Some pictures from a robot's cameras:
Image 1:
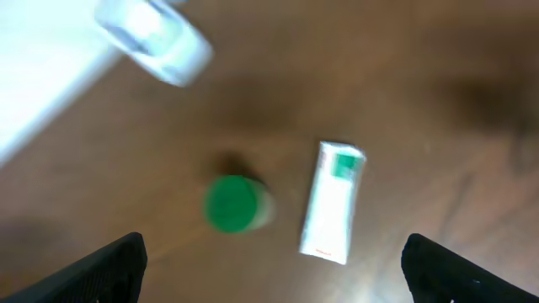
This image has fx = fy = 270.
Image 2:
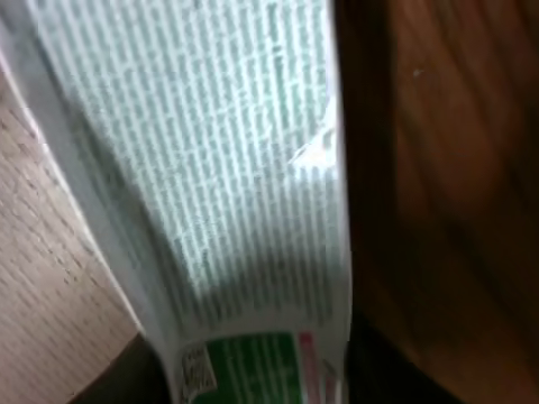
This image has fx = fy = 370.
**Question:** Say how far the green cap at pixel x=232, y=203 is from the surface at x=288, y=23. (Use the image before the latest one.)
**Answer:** 293 millimetres

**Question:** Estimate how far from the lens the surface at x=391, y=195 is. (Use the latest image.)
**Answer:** 83 millimetres

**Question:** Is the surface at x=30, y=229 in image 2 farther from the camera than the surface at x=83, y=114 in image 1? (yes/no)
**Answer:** no

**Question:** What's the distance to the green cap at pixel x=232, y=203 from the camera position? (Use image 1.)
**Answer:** 303 millimetres

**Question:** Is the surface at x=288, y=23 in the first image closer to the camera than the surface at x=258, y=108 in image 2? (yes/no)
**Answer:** no

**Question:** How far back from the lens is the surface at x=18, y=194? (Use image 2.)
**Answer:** 86 millimetres

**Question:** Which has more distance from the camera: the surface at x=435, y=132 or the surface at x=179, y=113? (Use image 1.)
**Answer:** the surface at x=179, y=113

